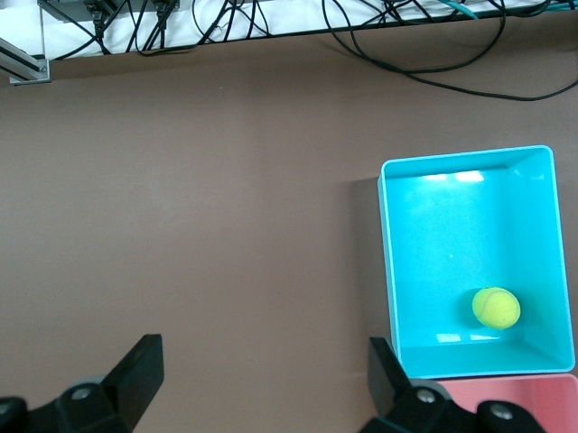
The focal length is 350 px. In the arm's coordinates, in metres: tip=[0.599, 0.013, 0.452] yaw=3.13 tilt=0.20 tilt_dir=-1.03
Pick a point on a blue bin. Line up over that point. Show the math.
Blue bin: pixel (390, 270)
Where the gripper would land: (310, 265)
Gap right in the image ≈ 0.120 m
Gap up in the image ≈ -0.002 m
Image right, in the arm's axes = (cos(yaw), sin(yaw)) = (cos(3.13), sin(3.13)) = (-1.000, 0.012)
Image up, in the arm's axes = (-sin(yaw), cos(yaw)) = (-0.012, -1.000)
Move = gap right * image right + gap up * image up = 0.120 * (-1.000, 0.012) + (-0.002) * (-0.012, -1.000) = (-0.120, 0.003) m
Goal = tip + move = (0.599, 0.013) + (-0.120, 0.003) = (0.479, 0.016) m
Length of the move = sqrt((-0.120)^2 + 0.003^2) = 0.120 m
Already lined up (within 0.02 m)? 0.120 >= 0.02, so no
